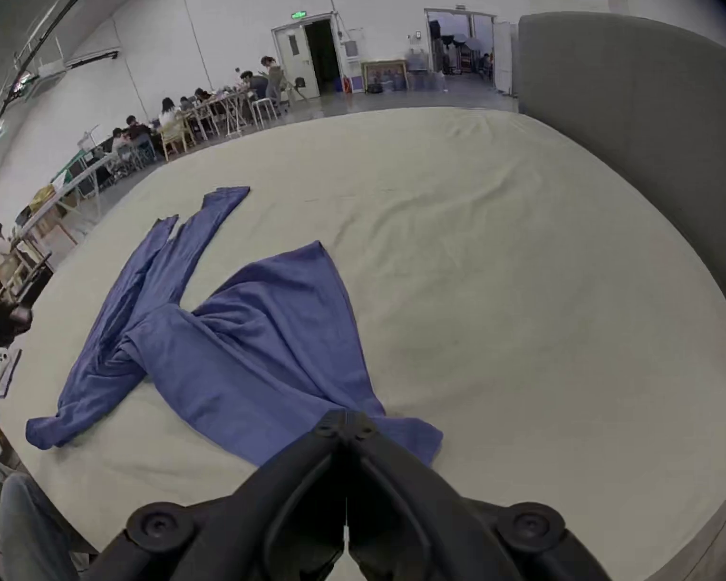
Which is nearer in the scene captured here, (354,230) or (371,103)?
(354,230)

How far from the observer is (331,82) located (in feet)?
18.569

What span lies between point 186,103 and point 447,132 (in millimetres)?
6319

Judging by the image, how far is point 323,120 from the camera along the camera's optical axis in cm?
104.2

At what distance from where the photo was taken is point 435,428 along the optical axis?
0.670 feet

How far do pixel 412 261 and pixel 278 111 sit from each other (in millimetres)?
5566

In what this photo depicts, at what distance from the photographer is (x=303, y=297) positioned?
0.320 meters

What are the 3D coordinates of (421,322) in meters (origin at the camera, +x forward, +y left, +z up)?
(0.285, -0.064, -0.034)

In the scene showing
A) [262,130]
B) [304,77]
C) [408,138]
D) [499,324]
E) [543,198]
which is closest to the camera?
[499,324]

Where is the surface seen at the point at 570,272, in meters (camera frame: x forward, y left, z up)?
(0.309, -0.292, 0.028)

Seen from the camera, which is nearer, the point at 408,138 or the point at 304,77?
the point at 408,138

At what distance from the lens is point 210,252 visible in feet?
1.411

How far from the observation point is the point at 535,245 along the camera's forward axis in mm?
351

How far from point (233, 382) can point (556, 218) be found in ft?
1.781

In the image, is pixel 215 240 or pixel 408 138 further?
pixel 408 138

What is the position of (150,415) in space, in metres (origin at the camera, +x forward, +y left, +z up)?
(0.228, 0.248, -0.145)

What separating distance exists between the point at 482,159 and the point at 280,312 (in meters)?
0.581

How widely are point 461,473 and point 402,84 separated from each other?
6.778 meters

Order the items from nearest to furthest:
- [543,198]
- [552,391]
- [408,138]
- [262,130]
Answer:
[552,391] → [543,198] → [408,138] → [262,130]

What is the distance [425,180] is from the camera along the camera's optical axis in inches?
19.97

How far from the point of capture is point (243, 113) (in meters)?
4.164

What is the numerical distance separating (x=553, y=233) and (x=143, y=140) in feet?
21.257

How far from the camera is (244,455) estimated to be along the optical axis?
0.660 feet
